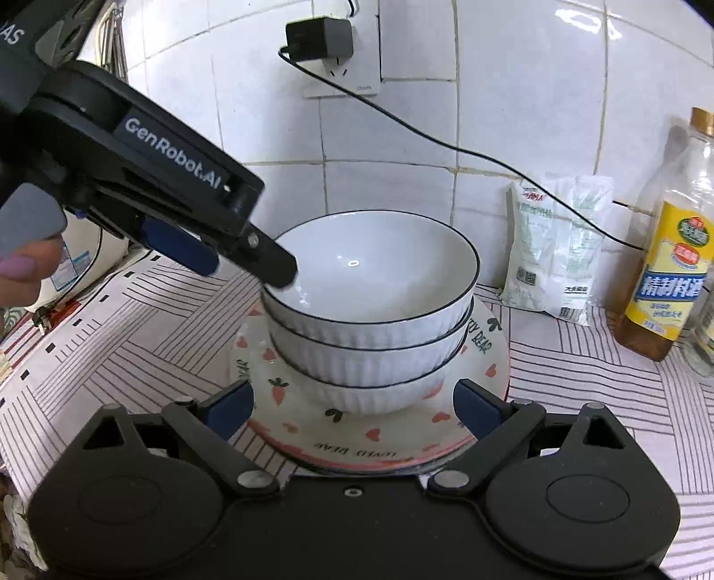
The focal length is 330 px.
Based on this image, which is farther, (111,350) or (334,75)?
(111,350)

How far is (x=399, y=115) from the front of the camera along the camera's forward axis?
29.3cm

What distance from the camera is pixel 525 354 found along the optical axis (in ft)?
0.899

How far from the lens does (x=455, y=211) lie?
0.334m

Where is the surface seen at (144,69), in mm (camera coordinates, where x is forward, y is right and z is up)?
(344, -327, 372)

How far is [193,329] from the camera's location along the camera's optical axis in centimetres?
33.7

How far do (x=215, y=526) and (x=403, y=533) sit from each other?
3.0cm

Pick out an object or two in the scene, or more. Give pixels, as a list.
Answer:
- plate (486, 379)

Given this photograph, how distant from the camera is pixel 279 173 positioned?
38.8cm

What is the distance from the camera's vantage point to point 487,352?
0.226 metres

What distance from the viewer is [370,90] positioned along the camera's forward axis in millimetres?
284

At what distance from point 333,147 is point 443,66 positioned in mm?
153

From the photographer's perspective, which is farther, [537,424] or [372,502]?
[537,424]

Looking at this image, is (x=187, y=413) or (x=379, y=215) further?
(x=379, y=215)

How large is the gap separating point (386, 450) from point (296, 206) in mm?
323

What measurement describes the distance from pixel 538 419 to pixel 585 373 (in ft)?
0.792

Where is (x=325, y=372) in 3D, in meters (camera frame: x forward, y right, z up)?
(0.165, -0.014, -0.033)

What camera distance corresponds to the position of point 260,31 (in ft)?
0.898
